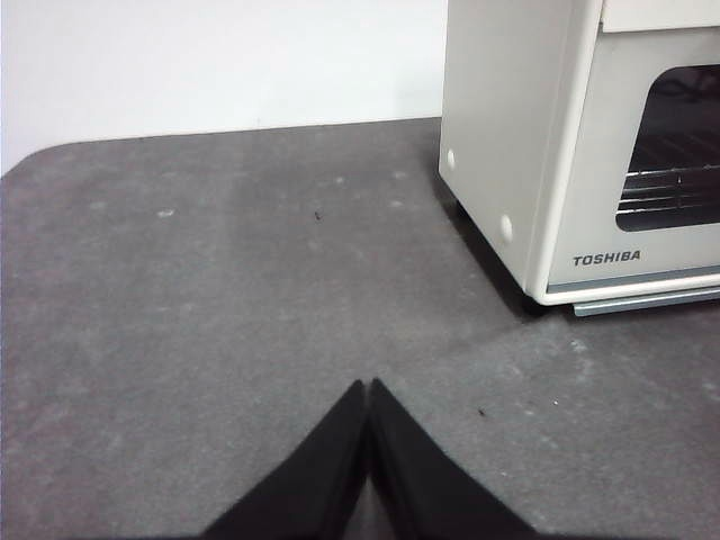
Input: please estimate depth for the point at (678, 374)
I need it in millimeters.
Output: About 290 millimeters.
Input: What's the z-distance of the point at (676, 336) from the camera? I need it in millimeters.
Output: About 316 millimeters.
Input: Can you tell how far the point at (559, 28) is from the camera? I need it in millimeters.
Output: About 238 millimeters.
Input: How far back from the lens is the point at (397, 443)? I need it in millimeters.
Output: About 87 millimeters.
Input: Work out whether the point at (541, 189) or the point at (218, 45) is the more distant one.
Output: The point at (218, 45).
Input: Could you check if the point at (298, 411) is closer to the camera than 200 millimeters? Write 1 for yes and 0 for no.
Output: 0
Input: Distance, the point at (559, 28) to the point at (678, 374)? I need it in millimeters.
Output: About 199 millimeters.
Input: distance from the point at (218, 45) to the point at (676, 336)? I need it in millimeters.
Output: About 570 millimeters.
